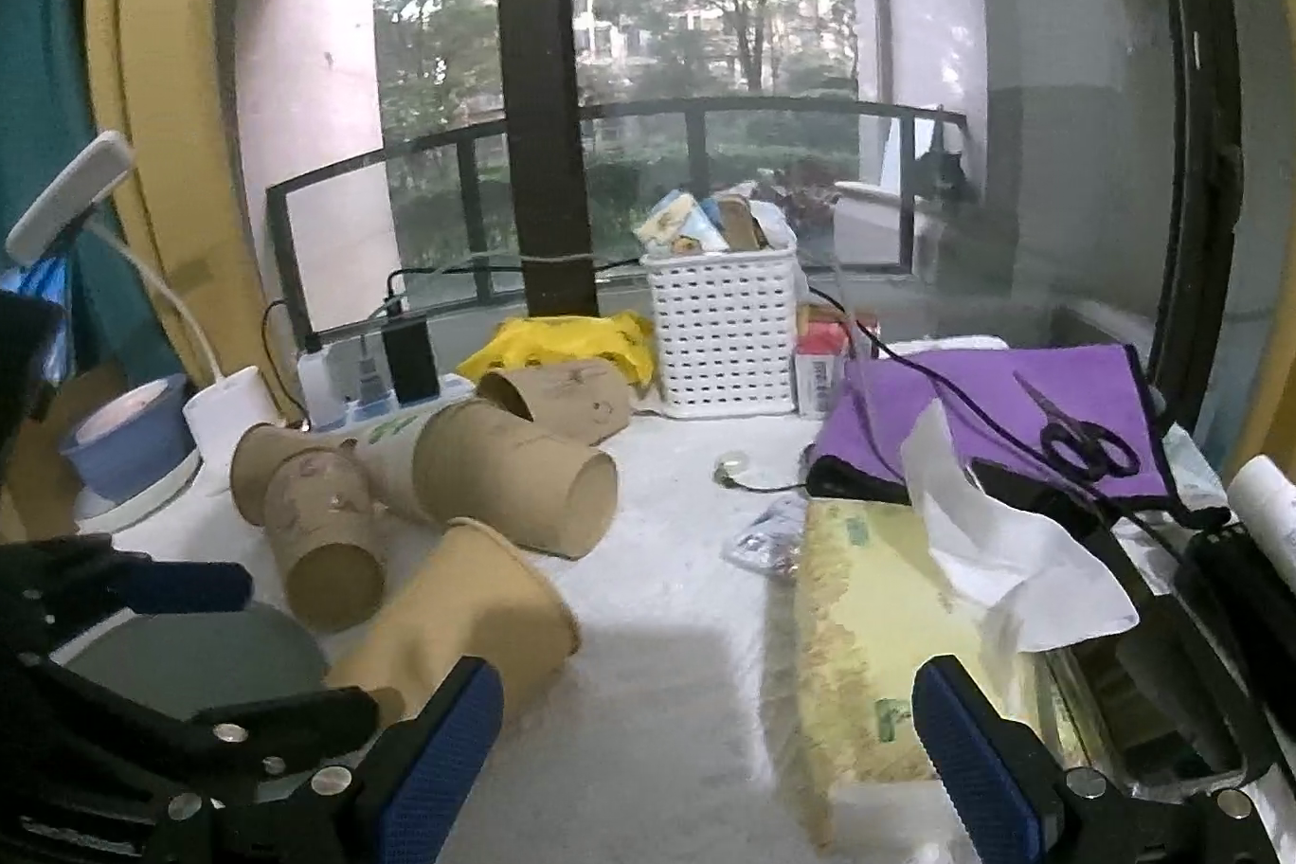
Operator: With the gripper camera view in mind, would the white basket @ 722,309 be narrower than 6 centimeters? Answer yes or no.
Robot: No.
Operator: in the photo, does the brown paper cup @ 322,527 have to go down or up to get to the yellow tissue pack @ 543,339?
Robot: Up.
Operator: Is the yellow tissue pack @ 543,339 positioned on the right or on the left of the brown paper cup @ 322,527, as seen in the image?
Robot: Right.
